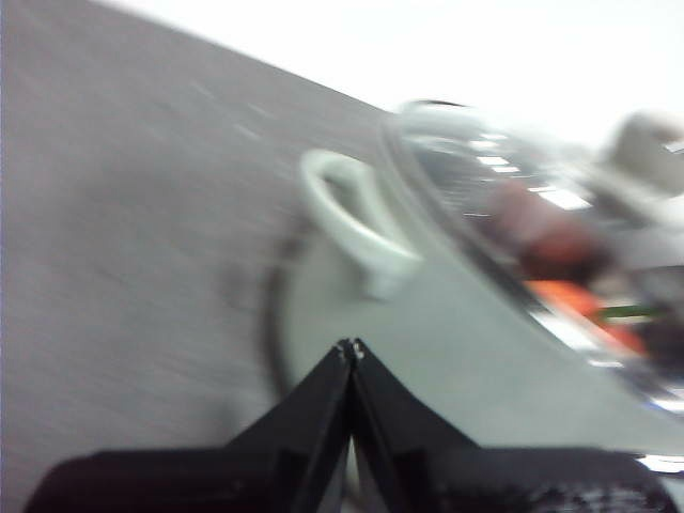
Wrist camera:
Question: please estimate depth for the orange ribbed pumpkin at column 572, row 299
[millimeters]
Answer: about 260mm

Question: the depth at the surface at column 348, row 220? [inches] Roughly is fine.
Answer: about 7in

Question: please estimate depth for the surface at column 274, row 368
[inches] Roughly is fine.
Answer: about 11in

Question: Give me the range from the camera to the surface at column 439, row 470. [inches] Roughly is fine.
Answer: about 2in

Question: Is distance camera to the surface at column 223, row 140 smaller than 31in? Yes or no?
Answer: yes

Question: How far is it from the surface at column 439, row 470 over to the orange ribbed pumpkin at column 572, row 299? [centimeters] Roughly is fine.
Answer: about 23cm

